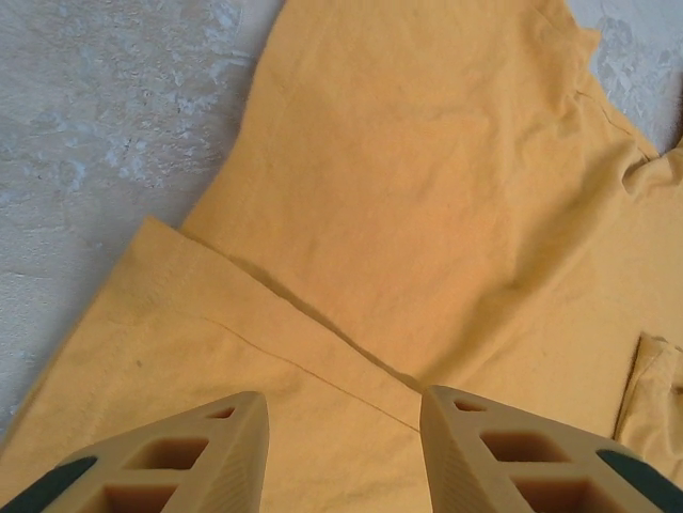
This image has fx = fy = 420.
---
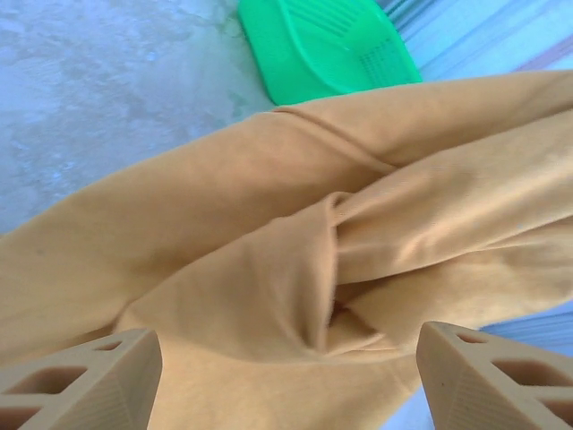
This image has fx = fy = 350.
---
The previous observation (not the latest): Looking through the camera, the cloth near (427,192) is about 23.3 cm away.
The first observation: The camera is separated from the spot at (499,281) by 25.7 cm.
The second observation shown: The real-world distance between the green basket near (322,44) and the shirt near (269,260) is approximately 63.6 cm.
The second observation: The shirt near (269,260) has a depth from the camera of 13.3 cm.
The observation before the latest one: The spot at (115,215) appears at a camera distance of 15.6 cm.
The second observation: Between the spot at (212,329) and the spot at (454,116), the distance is 12.7 cm.
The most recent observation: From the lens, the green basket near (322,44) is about 66.5 cm away.
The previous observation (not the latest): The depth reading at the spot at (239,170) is 18.0 cm.
